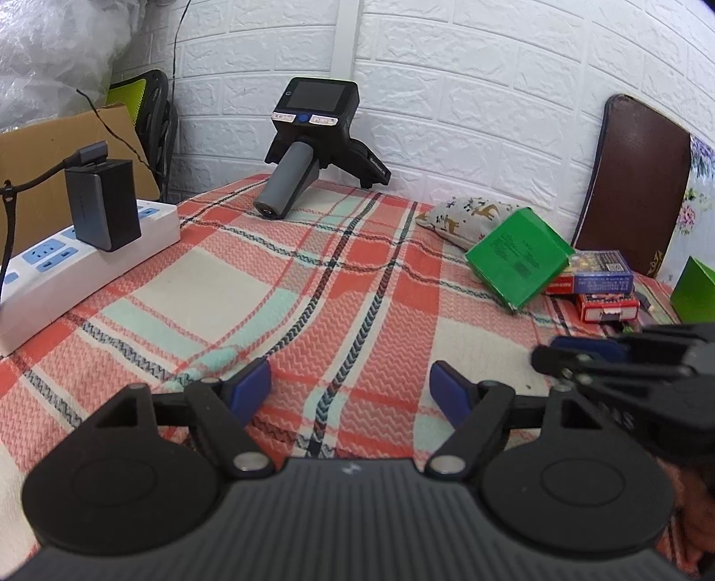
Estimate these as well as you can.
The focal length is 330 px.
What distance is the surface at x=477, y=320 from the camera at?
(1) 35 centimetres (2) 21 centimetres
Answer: 2
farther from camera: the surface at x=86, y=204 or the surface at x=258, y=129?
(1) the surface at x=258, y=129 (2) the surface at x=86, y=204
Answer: 1
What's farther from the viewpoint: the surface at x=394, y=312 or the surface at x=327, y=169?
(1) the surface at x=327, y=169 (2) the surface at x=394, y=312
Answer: 1
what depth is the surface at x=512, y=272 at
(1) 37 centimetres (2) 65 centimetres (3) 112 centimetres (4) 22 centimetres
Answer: 4
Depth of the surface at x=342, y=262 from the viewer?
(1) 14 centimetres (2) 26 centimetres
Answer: 2
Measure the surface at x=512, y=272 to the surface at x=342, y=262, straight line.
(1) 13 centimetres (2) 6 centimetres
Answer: 1
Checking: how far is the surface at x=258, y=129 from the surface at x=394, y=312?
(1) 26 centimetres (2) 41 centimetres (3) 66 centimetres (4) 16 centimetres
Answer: 2
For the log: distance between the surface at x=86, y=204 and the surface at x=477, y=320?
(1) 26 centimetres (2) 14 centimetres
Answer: 1
